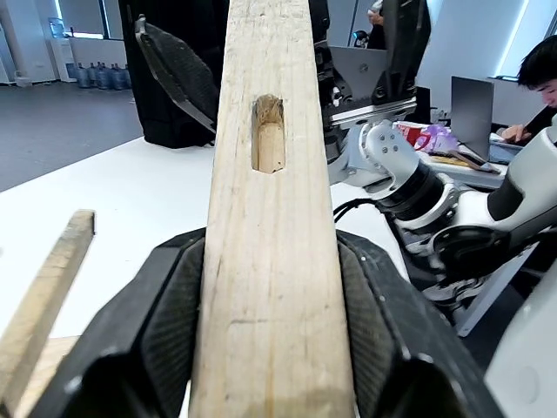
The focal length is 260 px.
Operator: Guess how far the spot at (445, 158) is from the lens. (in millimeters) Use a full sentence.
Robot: From the viewpoint of this photo, the spot at (445, 158) is 852 millimeters away.
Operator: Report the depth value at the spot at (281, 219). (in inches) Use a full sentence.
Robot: From the viewpoint of this photo, the spot at (281, 219) is 3 inches away.
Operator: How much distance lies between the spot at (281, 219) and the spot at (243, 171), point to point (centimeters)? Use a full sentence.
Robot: The vector from the spot at (281, 219) to the spot at (243, 171) has a length of 2 centimeters.
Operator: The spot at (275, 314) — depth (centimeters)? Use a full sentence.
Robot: From the lens, the spot at (275, 314) is about 7 centimeters away.
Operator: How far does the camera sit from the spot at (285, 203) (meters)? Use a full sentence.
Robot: The camera sees the spot at (285, 203) at a depth of 0.08 meters.
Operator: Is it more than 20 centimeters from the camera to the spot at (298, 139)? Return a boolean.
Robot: false
